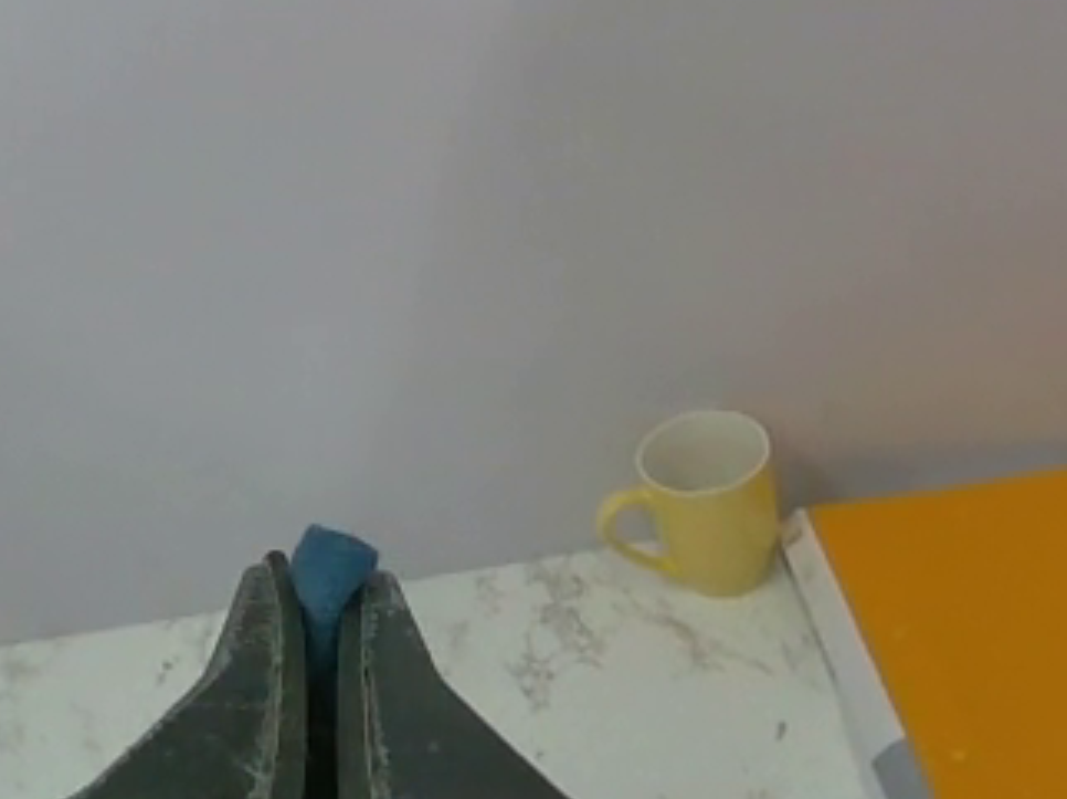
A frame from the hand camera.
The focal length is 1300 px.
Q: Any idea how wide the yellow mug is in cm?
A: 9.3 cm
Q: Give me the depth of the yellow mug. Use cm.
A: 77.6 cm
